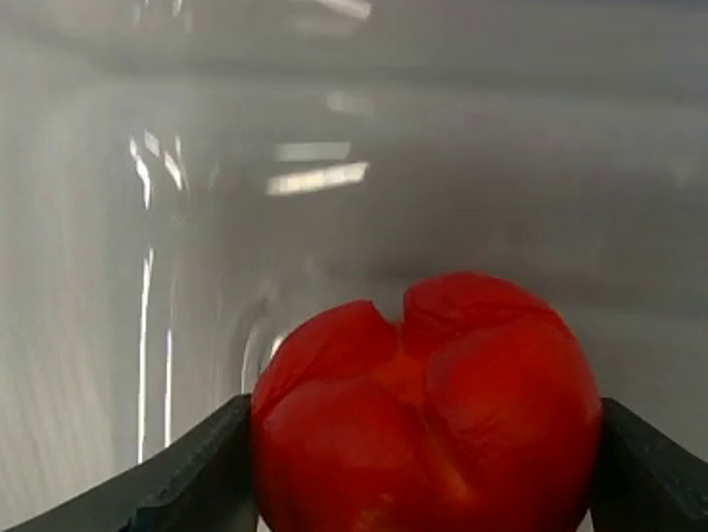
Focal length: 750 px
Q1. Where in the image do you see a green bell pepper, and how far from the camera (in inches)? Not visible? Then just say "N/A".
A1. N/A

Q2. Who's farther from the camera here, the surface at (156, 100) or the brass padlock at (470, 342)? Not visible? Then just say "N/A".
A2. N/A

